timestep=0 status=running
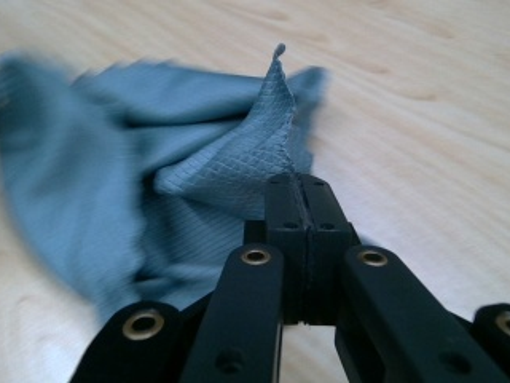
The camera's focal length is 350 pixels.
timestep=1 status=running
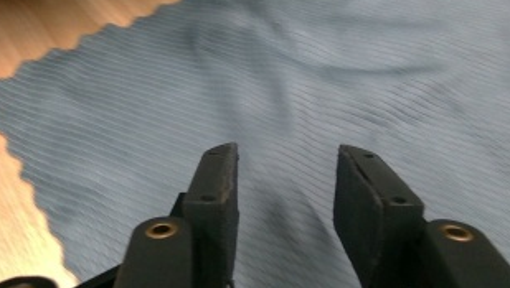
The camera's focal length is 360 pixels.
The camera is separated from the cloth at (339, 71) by 6.2 inches.
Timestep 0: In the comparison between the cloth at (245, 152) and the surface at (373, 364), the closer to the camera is the surface at (373, 364).
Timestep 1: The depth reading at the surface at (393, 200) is 2.8 inches.
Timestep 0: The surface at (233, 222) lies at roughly 5.3 inches from the camera.
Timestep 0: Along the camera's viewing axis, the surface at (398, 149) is 7.1 inches out.
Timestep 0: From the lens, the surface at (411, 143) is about 7.1 inches away.
